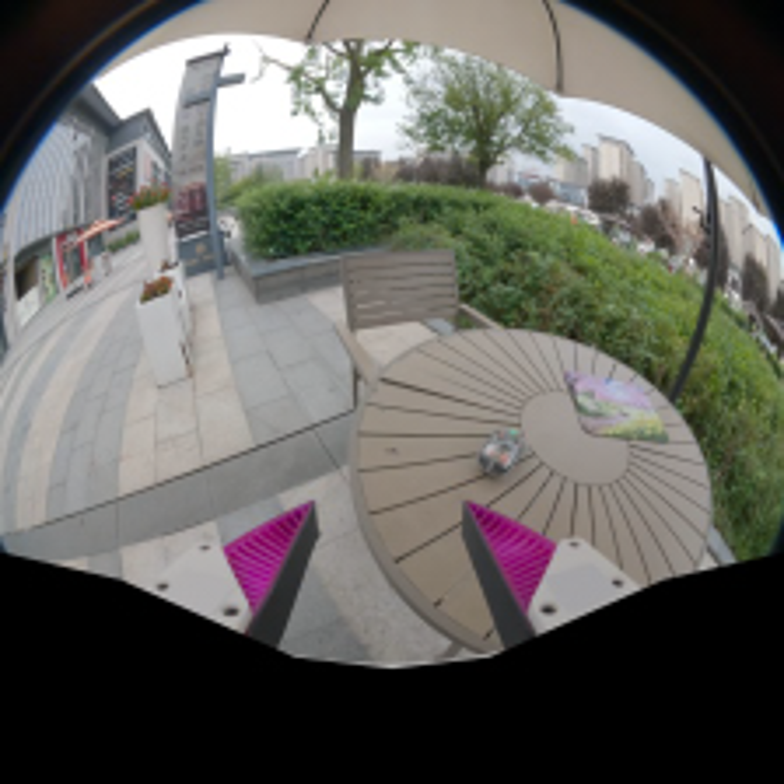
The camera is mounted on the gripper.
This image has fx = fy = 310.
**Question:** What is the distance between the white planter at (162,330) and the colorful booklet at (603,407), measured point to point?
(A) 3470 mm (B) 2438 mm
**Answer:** B

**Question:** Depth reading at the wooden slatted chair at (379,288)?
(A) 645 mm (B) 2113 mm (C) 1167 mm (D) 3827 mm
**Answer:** C

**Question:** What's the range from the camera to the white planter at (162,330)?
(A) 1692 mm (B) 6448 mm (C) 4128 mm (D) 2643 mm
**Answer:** A

